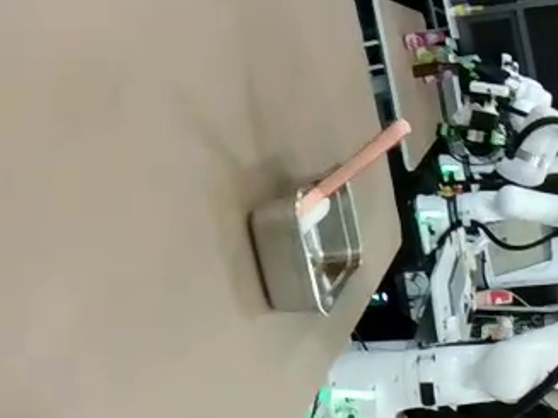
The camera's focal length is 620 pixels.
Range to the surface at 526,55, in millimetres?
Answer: 4345 millimetres
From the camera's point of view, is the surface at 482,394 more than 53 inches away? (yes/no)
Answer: No
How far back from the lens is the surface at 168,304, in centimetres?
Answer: 44.6 centimetres
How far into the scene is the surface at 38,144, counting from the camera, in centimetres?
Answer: 34.8 centimetres
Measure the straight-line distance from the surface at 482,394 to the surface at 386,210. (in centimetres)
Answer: 37.5 centimetres
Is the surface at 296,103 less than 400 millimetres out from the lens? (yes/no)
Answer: No
